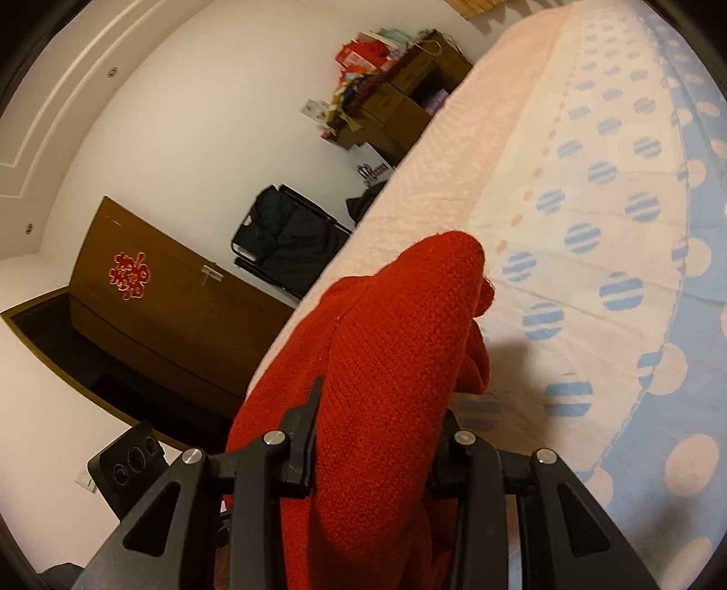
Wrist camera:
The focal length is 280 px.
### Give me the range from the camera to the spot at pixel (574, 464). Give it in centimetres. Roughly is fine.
around 9cm

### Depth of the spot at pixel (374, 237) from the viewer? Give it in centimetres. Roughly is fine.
around 44cm

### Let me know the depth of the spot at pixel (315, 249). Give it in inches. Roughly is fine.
around 69in

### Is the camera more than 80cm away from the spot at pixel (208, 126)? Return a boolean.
true

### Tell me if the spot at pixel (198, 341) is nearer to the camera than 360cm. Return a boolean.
true

